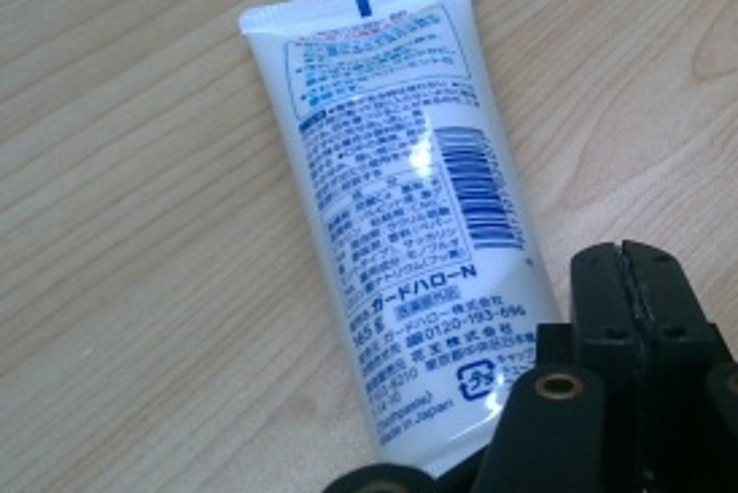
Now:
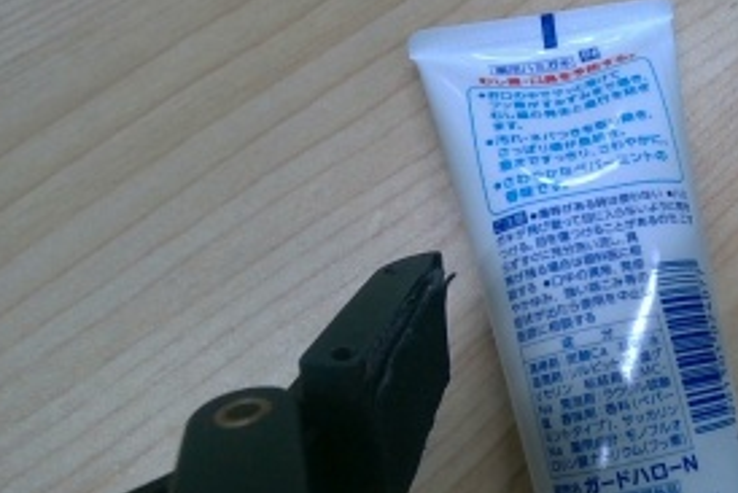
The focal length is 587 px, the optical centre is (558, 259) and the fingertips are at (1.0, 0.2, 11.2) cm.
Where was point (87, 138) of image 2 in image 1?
out of view
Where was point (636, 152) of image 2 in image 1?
[425, 58]
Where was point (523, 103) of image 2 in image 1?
[335, 48]
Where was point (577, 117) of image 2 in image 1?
[380, 49]
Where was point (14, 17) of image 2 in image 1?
out of view
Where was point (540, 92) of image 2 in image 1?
[352, 41]
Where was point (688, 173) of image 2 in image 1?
[484, 86]
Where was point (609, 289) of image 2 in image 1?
[394, 150]
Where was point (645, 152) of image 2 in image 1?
[432, 58]
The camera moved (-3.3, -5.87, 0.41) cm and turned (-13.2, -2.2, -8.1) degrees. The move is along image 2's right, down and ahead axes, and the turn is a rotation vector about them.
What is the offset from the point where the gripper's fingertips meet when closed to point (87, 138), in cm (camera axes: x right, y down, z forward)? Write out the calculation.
In image 1: out of view, so can't triangulate
Estimated depth ≈ 13.4 cm
Right of the camera ≈ -10.9 cm
Down from the camera ≈ -2.8 cm
Offset = (right, down, depth) - fingertips = (-10.9, -2.8, 13.4) - (1.0, 0.2, 11.2) = (-11.9, -3.0, 2.2) cm
Between the fingers? no
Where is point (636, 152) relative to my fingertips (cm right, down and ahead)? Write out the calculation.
In image 1: (425, 58)
Lens distortion: small
Without the rotation = (425, 58) rotated by (13.2, 2.2, 8.1) degrees = (477, -125)
Parallax in y = -125 - 152 = -277 px
Pixels from centre = -125 - 259 = -384 px
Depth = (focal length × move down - pixels from centre × move ahead) / parallax = (587 × (-5.87) - (-384) × 0.41) / (-277) = (-3445.69 - (-157.44)) / (-277) = -3288.25 / (-277) = 11.9 cm
Right of the camera = (x - centre x) × depth / focal length = (636 - 558) × 11.9 / 587 = 1.6 cm
Down from the camera = (y - centre y) × depth / focal length = (152 - 259) × 11.9 / 587 = -2.2 cm
Offset = (right, down, depth) - fingertips = (1.6, -2.2, 11.9) - (1.0, 0.2, 11.2) = (0.6, -2.4, 0.7) cm
Between the fingers? no
